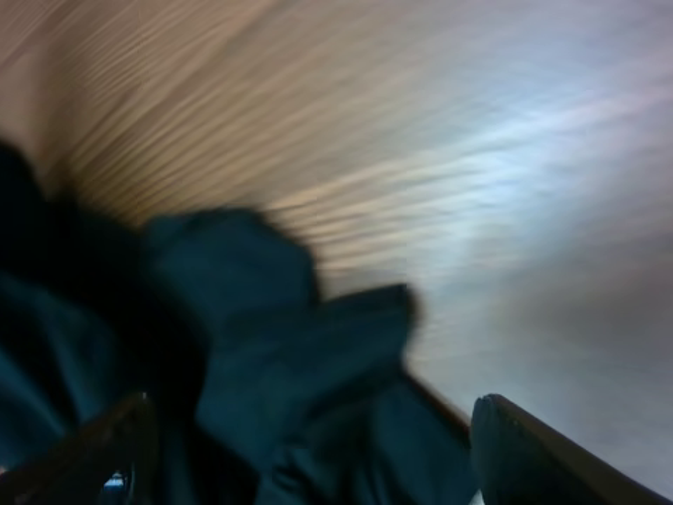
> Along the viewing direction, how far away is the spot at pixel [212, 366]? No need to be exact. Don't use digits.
Twenty-nine centimetres.
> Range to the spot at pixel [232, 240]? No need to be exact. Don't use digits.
Twenty-nine centimetres.
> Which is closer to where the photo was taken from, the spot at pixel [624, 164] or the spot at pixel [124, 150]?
The spot at pixel [624, 164].
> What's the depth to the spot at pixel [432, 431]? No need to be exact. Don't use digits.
Twenty-five centimetres.
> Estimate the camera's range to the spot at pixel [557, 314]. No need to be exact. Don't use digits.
Twenty-three centimetres.
